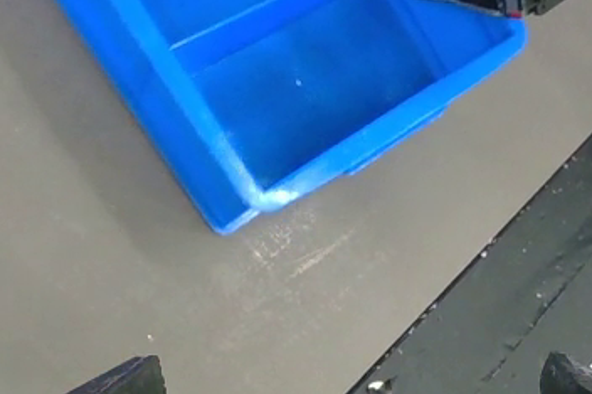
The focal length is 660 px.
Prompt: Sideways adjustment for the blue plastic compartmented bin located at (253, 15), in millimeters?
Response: left: 54

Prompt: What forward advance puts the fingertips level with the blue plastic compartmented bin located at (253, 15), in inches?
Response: 10.2

